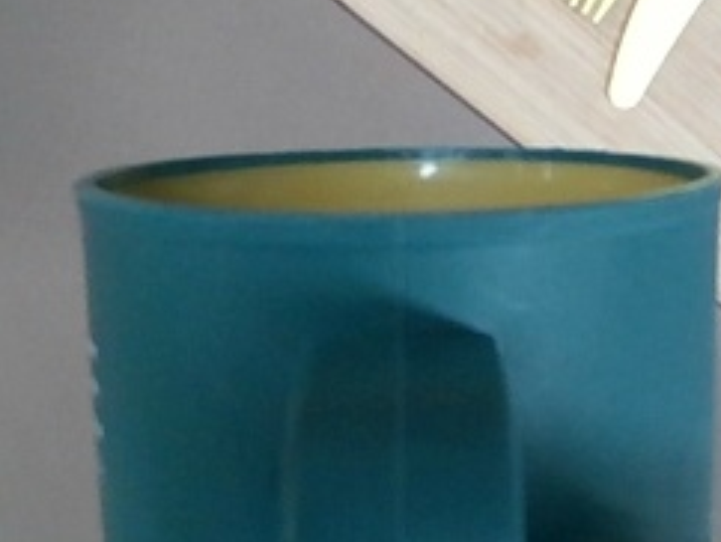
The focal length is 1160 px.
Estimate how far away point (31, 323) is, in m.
0.399
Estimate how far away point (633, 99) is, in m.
0.412
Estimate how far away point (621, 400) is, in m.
0.114
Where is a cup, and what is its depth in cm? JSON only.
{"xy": [403, 382], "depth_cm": 9.9}
